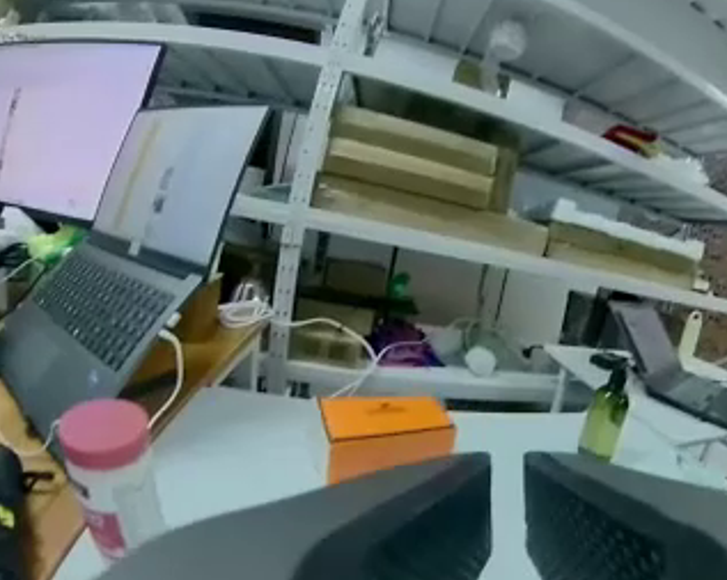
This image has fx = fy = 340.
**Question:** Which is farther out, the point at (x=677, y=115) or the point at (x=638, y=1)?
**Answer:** The point at (x=638, y=1)

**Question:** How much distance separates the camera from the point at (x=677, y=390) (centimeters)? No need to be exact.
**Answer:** 66 centimeters

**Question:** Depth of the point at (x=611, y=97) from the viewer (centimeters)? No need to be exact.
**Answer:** 128 centimeters

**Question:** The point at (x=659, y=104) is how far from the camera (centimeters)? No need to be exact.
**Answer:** 112 centimeters

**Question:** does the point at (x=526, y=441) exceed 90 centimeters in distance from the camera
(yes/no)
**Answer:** No

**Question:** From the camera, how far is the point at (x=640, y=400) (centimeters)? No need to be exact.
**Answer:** 65 centimeters

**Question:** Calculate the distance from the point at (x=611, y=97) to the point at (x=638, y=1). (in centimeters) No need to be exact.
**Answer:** 101 centimeters

